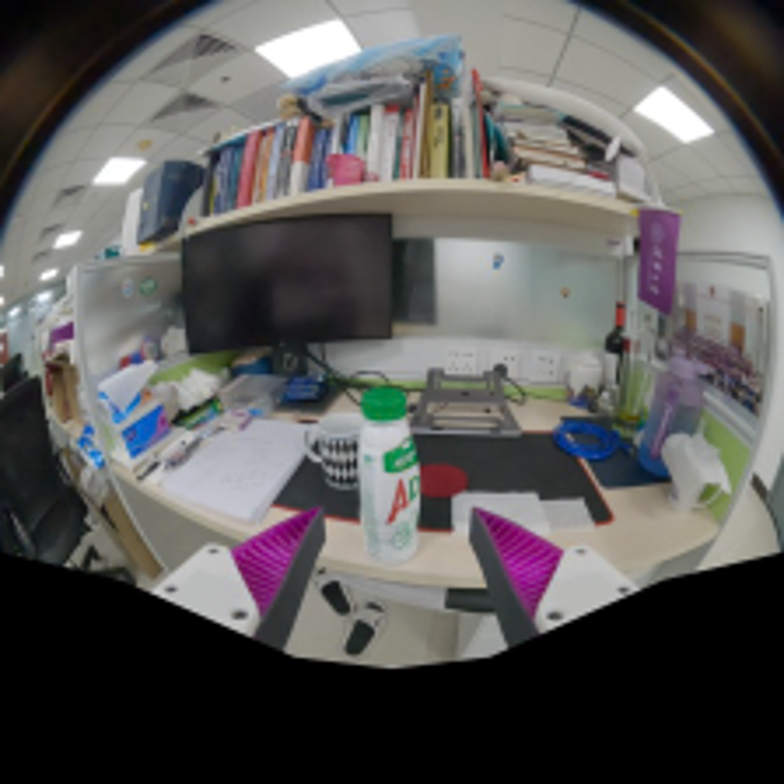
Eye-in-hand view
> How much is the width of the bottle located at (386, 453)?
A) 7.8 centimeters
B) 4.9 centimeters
B) 4.9 centimeters
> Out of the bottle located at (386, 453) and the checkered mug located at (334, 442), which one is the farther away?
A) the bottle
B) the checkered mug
B) the checkered mug
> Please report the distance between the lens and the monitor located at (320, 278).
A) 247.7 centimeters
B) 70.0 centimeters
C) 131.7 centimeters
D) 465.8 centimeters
B) 70.0 centimeters
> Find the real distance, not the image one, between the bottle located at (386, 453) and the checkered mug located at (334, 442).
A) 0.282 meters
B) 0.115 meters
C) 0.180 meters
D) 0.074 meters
C) 0.180 meters
